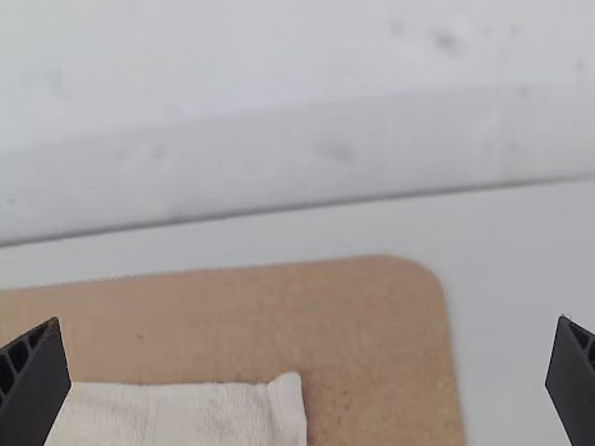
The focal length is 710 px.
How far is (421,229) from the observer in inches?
18.23

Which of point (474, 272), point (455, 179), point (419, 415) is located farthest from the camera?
point (455, 179)

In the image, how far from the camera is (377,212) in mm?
484

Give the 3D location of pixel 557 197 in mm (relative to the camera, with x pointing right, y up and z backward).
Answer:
(182, 19, -467)

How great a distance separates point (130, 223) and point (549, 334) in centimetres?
49.6

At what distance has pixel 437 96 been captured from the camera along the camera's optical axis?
2.109 ft

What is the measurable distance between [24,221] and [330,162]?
1.143 feet

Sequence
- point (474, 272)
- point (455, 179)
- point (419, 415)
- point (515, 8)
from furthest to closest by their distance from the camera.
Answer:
point (455, 179), point (515, 8), point (474, 272), point (419, 415)

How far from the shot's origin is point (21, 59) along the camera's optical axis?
59.8 cm

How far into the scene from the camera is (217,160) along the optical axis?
2.269ft

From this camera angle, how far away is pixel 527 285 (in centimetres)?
40.7

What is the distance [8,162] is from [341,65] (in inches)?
14.11

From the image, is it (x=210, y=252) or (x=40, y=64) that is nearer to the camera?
(x=210, y=252)

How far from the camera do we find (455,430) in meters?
0.333

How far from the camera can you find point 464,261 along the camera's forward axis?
1.418 ft

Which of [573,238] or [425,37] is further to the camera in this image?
[425,37]

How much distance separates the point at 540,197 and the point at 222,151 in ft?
1.076

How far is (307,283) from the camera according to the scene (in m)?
0.435

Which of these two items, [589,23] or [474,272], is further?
[589,23]

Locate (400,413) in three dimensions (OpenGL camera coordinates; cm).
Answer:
(5.2, -9.7, -34.7)

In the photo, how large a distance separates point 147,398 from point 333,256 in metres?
0.154

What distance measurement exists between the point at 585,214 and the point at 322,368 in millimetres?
215

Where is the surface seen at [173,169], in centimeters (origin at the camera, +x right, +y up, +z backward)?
(-12.5, 5.4, -69.9)
